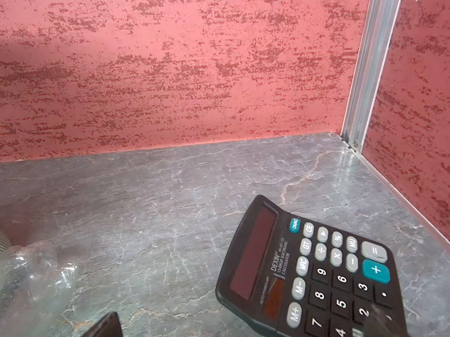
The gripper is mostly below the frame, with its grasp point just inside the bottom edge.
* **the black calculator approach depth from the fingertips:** 9.4 cm
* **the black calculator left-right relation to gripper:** right
